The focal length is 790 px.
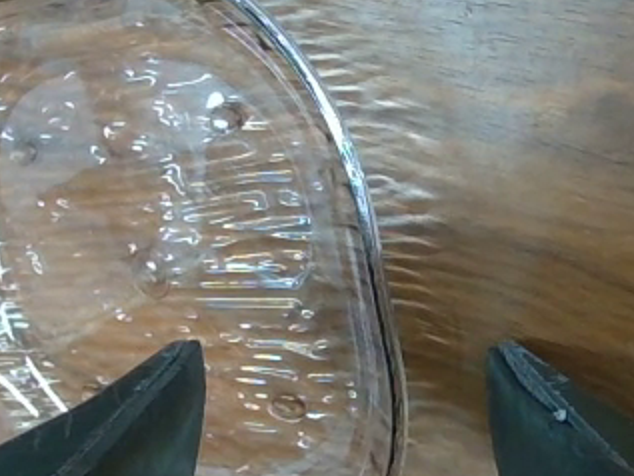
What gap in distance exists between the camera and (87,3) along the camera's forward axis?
0.570ft

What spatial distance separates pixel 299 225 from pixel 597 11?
0.072 m

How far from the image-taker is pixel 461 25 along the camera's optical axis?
137 mm

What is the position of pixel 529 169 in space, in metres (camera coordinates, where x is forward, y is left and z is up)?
(0.137, -0.037, 0.012)

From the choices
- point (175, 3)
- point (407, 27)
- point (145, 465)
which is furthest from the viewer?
point (175, 3)

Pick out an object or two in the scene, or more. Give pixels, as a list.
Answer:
- clear glass plate [125,211]

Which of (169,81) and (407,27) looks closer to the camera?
(407,27)

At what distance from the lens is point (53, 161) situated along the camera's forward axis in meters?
0.192

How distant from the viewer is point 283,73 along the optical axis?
6.18 inches

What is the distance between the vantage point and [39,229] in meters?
0.201

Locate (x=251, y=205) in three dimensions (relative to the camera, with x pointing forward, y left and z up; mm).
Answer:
(170, 14, 7)

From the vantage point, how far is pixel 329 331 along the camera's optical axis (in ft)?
0.555

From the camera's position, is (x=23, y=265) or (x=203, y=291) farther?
(x=23, y=265)

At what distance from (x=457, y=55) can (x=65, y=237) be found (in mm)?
110

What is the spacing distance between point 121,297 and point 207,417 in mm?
36

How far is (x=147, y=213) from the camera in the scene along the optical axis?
183mm

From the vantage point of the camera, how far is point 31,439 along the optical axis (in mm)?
97

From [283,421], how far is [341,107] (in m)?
0.076
